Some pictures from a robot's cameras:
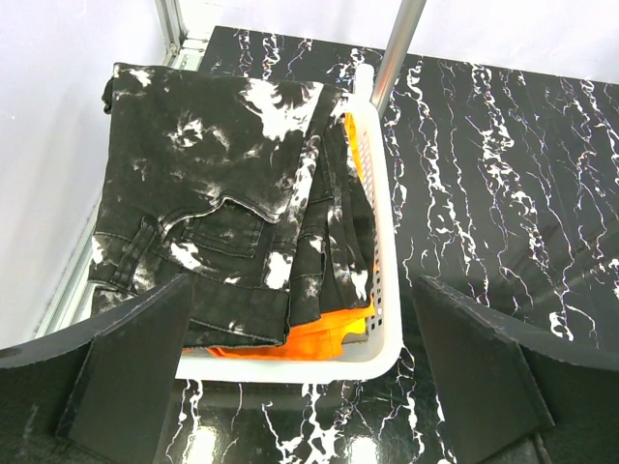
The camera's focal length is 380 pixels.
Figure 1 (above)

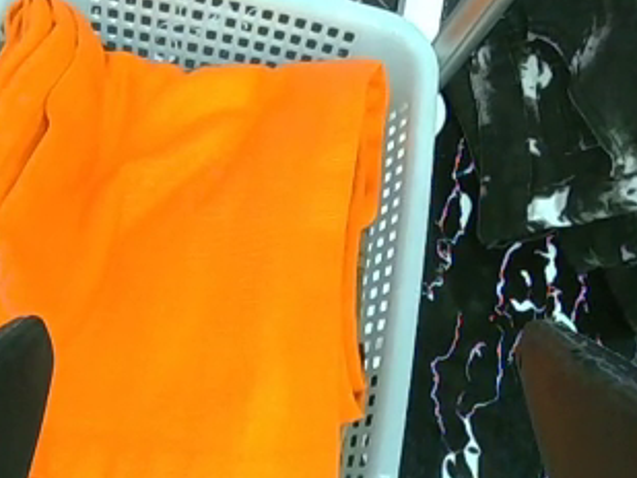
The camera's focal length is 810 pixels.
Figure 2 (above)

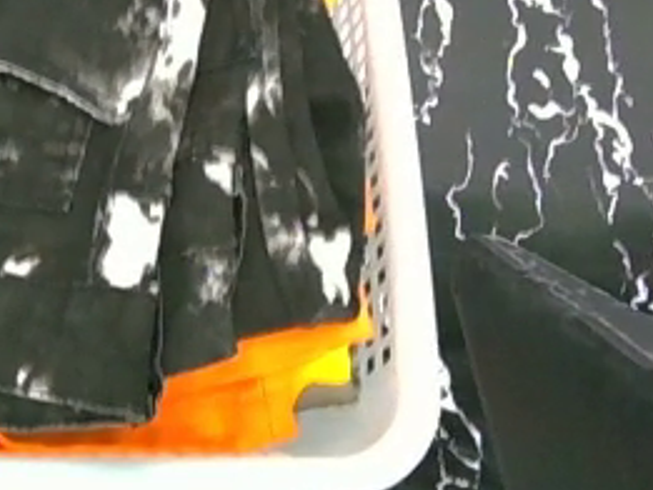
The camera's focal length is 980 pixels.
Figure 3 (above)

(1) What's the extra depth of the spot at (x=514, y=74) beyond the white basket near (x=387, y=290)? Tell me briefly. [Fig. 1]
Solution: Roughly 36.7 centimeters.
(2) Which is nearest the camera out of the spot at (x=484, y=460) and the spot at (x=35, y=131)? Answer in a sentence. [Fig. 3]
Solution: The spot at (x=35, y=131) is nearer the lens.
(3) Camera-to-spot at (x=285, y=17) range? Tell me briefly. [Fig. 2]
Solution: Roughly 48.8 centimeters.
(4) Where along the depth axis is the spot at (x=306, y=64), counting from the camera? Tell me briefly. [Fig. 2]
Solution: Somewhere near 47.7 centimeters.
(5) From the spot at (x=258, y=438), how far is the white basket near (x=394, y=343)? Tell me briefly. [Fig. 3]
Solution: Around 6.1 centimeters, point to point.
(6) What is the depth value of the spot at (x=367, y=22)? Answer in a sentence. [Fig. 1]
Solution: The camera is 67.6 centimeters from the spot at (x=367, y=22).
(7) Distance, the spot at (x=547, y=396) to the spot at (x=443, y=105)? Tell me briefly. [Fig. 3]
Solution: Around 42.6 centimeters, point to point.
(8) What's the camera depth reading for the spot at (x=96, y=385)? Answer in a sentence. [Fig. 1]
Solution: The depth is 7.9 centimeters.
